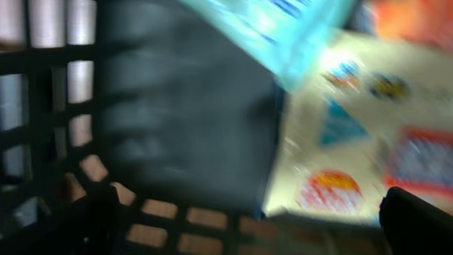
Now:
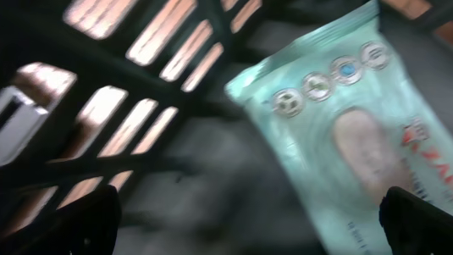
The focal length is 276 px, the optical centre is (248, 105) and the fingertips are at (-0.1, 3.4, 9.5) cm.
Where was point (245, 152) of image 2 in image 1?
[167, 12]
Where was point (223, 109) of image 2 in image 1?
out of view
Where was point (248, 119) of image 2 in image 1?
out of view
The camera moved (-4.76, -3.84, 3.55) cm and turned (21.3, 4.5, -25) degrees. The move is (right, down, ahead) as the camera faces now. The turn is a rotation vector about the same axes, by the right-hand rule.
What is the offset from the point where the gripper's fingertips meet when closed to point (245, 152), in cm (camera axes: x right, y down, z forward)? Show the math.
In image 1: (167, 12)
Lens distortion: small
Corrected for the turn = (167, 12) rotated by (-21.3, -4.5, 25) degrees = (174, 86)
Disparity in x = 174 - 245 = -71 px
Pixels from centre = 174 - 248 = -74 px
Depth = (focal length · move right - pixels from centre · move ahead) / disparity = (276 · (-4.76) - (-74) · 3.55) / (-71) = (-1313.76 - (-262.7)) / (-71) = -1051.06 / (-71) = 14.8 cm
Right of the camera = (x - centre x) · depth / focal length = (245 - 248) · 14.8 / 276 = -0.2 cm
Down from the camera = (y - centre y) · depth / focal length = (152 - 105) · 14.8 / 276 = 2.5 cm
From the fingertips = (right, down, depth) - fingertips = (-0.2, 2.5, 14.8) - (-0.1, 3.4, 9.5) = (-0.1, -0.9, 5.3) cm
Is that point where the fingertips would close? no
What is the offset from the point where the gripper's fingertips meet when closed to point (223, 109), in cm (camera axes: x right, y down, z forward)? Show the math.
In image 1: out of view, so can't triangulate
Depth ≈ 14.4 cm
Right of the camera = (x - centre x) · depth / focal length = (223 - 248) · 14.4 / 276 = -1.3 cm
Down from the camera = (y - centre y) · depth / focal length = (109 - 105) · 14.4 / 276 = 0.2 cm
From the fingertips = (right, down, depth) - fingertips = (-1.3, 0.2, 14.4) - (-0.1, 3.4, 9.5) = (-1.2, -3.2, 4.9) cm
Is that point where the fingertips would close? no
